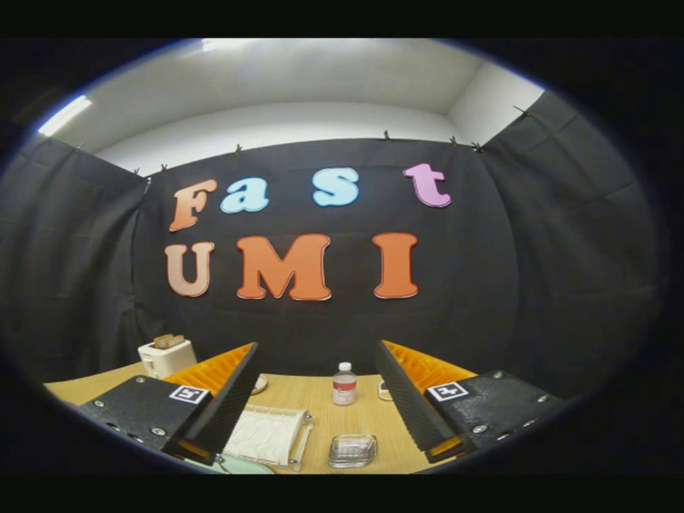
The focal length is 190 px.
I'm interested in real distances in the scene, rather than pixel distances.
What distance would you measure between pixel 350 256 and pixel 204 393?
2.249 feet

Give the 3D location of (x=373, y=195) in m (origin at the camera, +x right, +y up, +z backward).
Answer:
(0.142, 0.253, -0.765)

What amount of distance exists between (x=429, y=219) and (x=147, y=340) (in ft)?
5.069

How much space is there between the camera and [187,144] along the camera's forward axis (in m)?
0.805

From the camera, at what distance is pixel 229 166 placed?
2.462 feet

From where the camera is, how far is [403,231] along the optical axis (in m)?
0.753

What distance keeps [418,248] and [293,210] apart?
540 millimetres

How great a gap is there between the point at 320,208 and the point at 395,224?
314mm

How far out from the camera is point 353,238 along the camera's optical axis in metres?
0.736

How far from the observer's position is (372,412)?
0.457m

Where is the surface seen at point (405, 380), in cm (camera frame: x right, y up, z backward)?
(4.1, -6.8, -8.8)

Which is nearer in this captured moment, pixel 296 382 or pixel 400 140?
pixel 296 382

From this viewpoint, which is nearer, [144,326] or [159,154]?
[144,326]

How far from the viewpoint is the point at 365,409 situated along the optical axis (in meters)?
0.478

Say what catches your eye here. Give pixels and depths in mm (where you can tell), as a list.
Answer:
- pale green plate (240,467)
- wooden table (341,424)
- small clear glass container (352,450)
- white cap (345,367): 518 mm

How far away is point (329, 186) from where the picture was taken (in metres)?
0.759

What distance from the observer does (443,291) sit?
2.432ft
